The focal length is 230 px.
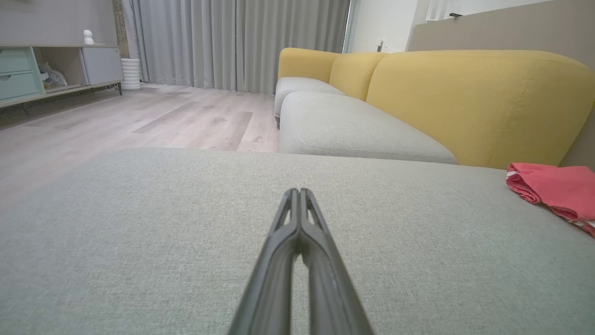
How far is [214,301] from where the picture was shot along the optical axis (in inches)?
6.98

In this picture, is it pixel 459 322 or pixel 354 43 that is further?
pixel 354 43

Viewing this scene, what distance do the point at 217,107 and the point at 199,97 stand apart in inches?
22.87

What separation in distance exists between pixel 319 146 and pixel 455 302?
0.507m

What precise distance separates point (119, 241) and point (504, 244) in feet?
1.404

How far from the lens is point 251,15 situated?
3.044 metres

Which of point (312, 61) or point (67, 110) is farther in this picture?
point (312, 61)

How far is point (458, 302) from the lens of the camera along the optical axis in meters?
0.196

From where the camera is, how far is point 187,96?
2.712 meters

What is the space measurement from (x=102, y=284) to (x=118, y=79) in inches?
115.78

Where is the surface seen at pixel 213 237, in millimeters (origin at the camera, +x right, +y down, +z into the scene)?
(-85, 62, 230)

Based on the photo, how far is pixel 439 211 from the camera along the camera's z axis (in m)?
0.310

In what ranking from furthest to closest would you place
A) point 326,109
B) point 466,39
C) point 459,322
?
point 466,39 → point 326,109 → point 459,322

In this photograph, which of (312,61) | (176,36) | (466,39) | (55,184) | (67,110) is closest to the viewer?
(55,184)

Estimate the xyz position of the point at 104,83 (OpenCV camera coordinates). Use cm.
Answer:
(-185.5, -89.7, 210.8)

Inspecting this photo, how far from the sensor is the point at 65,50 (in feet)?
5.830

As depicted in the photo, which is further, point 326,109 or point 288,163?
point 326,109

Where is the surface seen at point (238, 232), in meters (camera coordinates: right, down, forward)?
(-0.063, 0.059, 0.240)

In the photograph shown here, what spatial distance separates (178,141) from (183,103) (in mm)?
1140

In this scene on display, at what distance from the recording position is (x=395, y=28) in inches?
72.94

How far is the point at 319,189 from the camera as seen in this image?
1.085ft

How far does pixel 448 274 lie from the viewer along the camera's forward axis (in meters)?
0.220

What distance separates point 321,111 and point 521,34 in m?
0.871
